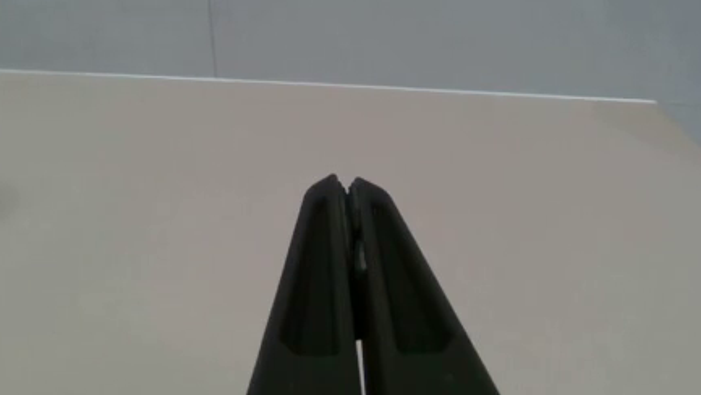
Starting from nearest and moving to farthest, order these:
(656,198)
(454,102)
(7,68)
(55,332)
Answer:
(55,332) < (656,198) < (454,102) < (7,68)

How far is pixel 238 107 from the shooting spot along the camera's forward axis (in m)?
0.578

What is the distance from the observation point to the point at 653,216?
1.534 feet

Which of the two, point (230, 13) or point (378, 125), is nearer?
point (378, 125)

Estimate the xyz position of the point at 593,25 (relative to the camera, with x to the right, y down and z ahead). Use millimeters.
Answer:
(316, -225, 718)

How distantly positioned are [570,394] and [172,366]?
0.251 meters

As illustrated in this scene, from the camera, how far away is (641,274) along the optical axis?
41.5cm

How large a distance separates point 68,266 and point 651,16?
29.11 inches

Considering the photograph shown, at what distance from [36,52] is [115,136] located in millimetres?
368

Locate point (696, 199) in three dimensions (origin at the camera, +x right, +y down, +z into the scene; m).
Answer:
(0.305, 0.003, 0.488)

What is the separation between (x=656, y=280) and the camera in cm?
41.0

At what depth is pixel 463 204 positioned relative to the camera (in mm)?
467

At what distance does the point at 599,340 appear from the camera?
36.5 centimetres

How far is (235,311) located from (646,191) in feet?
1.243

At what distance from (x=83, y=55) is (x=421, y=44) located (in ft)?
1.629

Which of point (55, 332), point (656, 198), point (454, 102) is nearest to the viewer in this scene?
point (55, 332)

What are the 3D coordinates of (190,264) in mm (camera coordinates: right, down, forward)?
(-124, 52, 396)

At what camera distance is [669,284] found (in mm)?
408

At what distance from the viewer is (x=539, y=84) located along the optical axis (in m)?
0.761

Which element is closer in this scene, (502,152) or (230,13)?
(502,152)

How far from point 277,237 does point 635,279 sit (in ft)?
0.900

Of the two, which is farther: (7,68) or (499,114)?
(7,68)

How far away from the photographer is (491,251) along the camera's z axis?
1.392 feet
